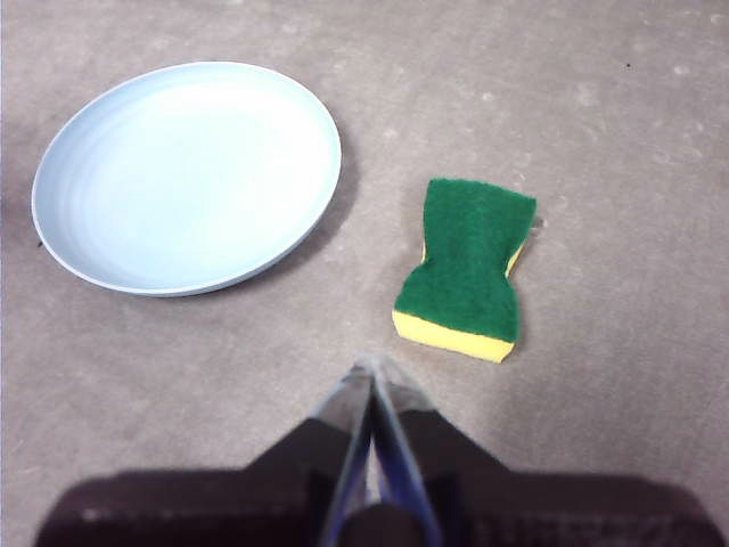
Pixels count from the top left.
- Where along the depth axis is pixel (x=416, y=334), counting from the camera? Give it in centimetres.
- The camera is 29.1 cm from pixel (x=416, y=334).
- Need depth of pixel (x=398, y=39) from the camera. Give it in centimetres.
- 45.1 cm.
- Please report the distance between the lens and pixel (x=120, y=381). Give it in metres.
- It's about 0.296 m away.
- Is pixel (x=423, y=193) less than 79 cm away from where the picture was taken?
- yes
